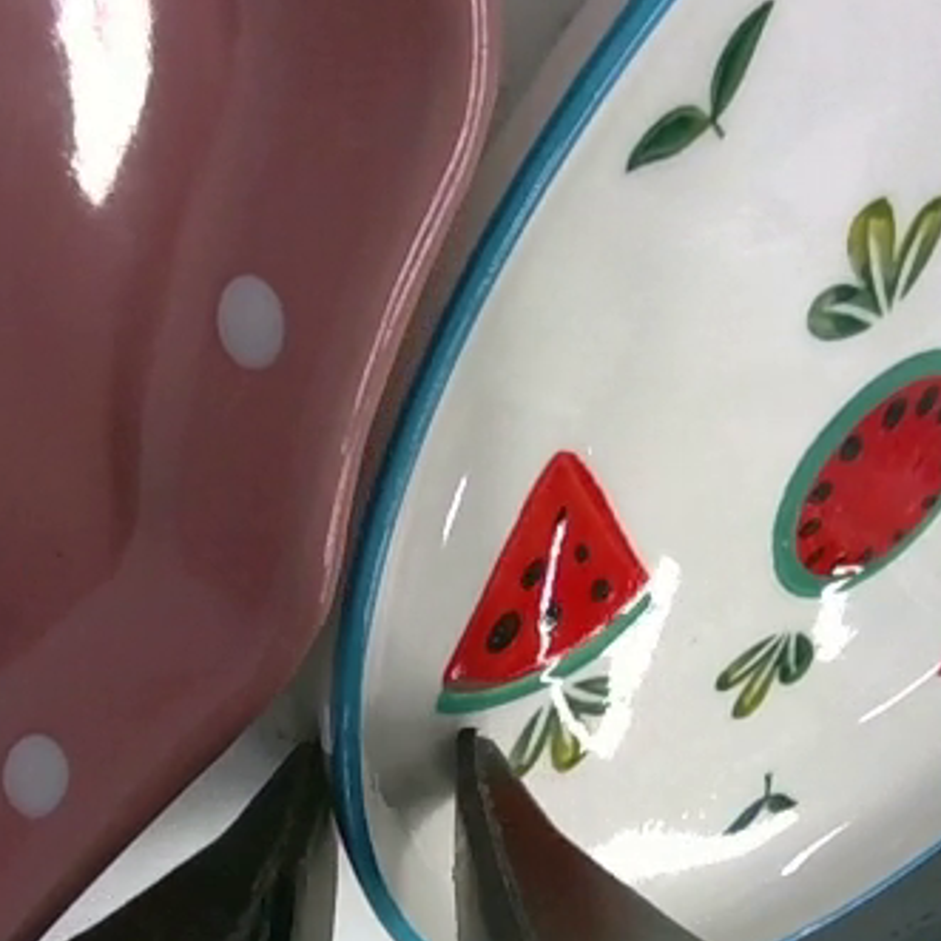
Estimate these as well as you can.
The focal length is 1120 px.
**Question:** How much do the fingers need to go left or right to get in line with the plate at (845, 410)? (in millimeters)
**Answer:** 61 mm right

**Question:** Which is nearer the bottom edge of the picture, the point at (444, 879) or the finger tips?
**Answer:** the point at (444, 879)

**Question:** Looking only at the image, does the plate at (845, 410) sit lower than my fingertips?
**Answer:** no

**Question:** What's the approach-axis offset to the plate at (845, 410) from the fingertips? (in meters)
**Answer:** 0.036 m

